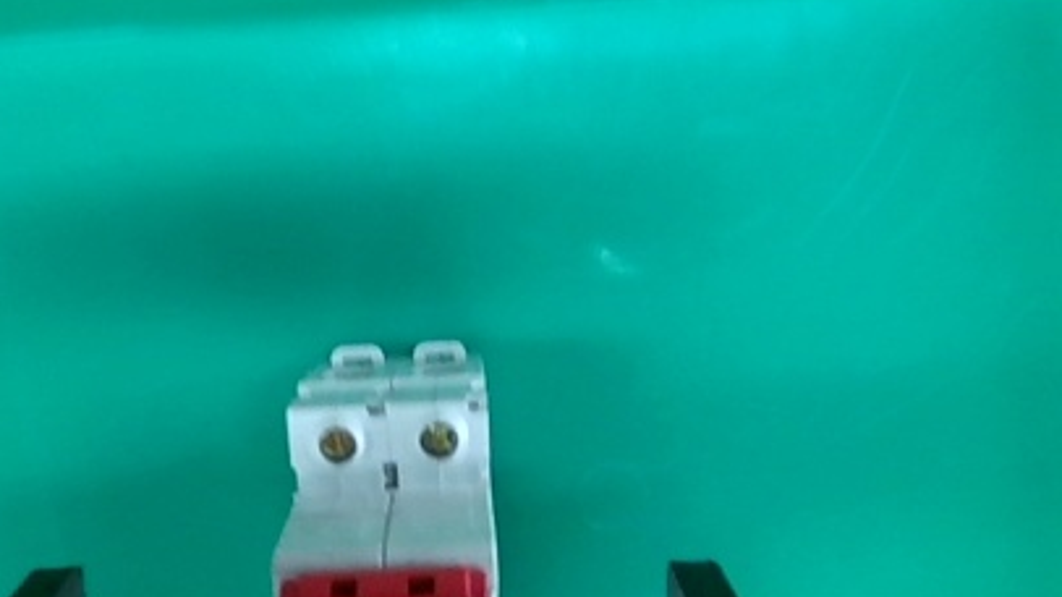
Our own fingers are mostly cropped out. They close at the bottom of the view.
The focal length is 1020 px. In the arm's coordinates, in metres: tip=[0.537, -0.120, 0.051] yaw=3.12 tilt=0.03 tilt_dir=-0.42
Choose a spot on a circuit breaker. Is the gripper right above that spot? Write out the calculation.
Circuit breaker: pixel (388, 574)
Going straight down, the gripper lands at: (376, 585)
Offset right in the picture ≈ 0.003 m
Offset up in the picture ≈ 0.005 m
Picture right, in the arm's axes = (cos(yaw), sin(yaw)) = (cos(3.12), sin(3.12)) = (-1.000, 0.022)
Picture up, in the arm's axes = (-sin(yaw), cos(yaw)) = (-0.022, -1.000)
Move = offset right · picture right + offset up · picture up = 0.003 · (-1.000, 0.022) + 0.005 · (-0.022, -1.000) = (-0.003, -0.005) m
Goal = tip + move = (0.537, -0.120) + (-0.003, -0.005) = (0.534, -0.125) m
Distance to move = √((-0.003)² + (-0.005)²) = 0.006 m
Lined up (within 0.02 m)? 0.006 < 0.02, so yes
